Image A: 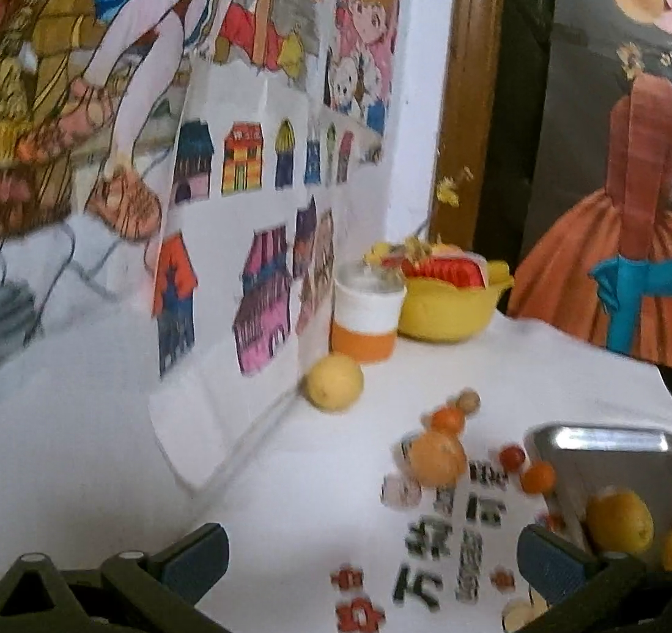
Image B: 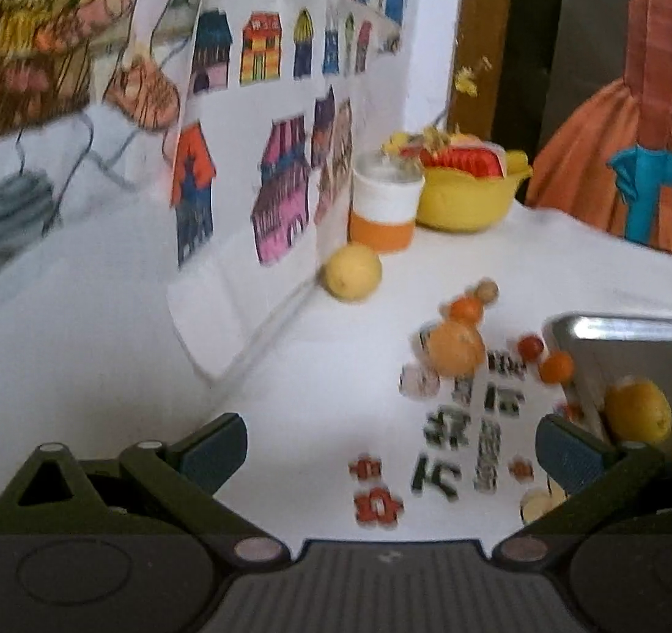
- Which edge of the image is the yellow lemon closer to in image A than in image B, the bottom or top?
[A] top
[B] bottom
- [B]
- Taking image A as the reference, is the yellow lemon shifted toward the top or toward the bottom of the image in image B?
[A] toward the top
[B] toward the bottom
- [A]
